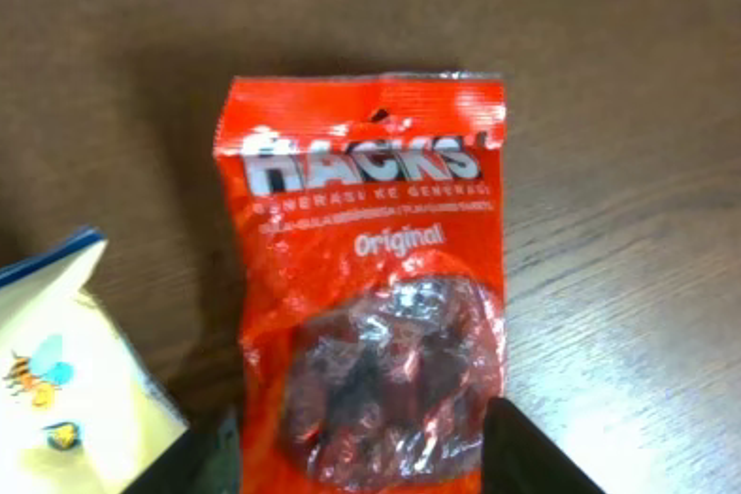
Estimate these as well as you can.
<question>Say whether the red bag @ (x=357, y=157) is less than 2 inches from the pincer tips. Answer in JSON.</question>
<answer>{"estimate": false}</answer>
